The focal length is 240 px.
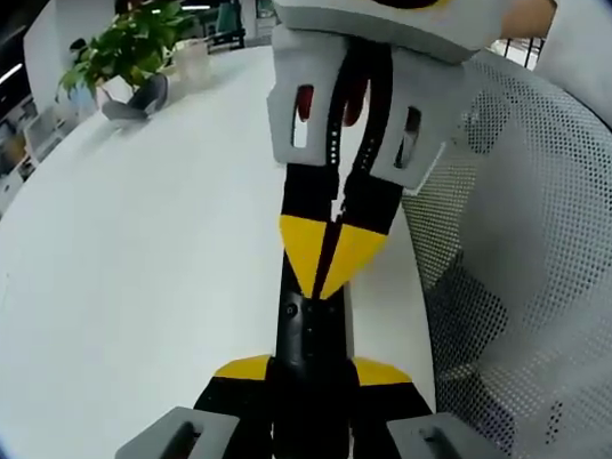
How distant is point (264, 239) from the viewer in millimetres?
184

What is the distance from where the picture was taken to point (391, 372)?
81 mm

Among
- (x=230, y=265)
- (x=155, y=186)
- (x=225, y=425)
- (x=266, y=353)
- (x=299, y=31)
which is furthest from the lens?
(x=155, y=186)

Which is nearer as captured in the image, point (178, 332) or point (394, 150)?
point (394, 150)

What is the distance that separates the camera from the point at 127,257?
0.18 m

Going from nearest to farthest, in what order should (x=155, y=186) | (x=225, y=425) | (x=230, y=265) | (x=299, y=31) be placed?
(x=225, y=425) < (x=299, y=31) < (x=230, y=265) < (x=155, y=186)

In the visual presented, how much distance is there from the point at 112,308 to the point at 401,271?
0.23 meters

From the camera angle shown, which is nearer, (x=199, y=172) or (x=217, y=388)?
(x=217, y=388)

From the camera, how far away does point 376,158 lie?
96 millimetres

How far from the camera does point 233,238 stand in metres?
0.19

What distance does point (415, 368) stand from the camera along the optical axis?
0.12 m

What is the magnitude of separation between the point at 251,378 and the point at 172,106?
0.56 metres

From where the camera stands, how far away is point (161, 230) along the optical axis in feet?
0.64

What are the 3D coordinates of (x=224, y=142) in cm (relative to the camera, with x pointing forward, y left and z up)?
(28.9, 10.7, 11.4)

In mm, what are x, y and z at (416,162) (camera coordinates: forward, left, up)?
(95, -48, 30)

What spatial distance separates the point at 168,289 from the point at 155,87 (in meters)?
0.51

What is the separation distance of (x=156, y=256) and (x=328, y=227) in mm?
153

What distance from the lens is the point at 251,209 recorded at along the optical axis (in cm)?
20.5

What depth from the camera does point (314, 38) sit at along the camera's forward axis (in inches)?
3.03

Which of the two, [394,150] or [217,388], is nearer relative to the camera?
[217,388]

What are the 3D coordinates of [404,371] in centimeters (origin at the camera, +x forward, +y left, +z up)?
(11.5, -5.8, -8.3)

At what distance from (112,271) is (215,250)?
0.11 metres

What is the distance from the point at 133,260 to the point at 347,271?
18.4 cm
